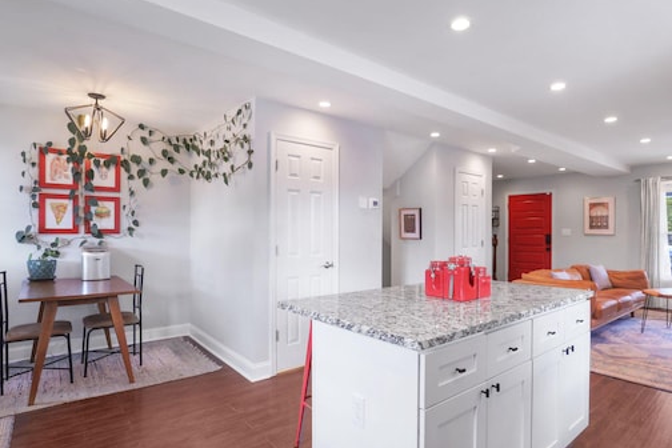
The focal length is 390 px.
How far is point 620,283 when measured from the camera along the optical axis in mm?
5759

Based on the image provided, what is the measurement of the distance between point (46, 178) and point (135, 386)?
2.25 m

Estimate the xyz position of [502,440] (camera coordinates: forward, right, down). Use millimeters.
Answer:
(1664, 724, 943)

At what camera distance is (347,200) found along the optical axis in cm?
400

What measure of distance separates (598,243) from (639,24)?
19.4 ft

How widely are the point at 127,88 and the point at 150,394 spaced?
242 centimetres

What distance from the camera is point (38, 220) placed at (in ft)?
13.0

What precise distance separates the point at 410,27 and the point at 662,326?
214 inches

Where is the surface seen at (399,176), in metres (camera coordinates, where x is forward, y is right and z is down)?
(5.64, 0.92, -0.67)

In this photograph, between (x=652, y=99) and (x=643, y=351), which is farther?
(x=643, y=351)

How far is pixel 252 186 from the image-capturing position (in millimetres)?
3421

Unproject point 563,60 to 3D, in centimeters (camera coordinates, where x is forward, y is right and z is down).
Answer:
(266, 156, -111)

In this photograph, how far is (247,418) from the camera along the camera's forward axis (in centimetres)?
269

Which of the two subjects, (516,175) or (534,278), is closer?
(534,278)

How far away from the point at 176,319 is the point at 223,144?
7.11ft

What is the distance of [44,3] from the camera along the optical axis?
6.93ft

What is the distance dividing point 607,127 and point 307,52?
12.2 ft

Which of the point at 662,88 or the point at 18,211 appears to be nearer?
the point at 662,88

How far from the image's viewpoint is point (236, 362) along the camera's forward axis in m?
3.61

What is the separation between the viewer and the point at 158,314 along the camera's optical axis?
4560 millimetres

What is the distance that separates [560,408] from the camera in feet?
6.76

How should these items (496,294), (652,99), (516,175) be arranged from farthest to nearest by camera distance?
1. (516,175)
2. (652,99)
3. (496,294)

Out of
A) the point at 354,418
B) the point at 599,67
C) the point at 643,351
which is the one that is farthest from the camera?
the point at 643,351
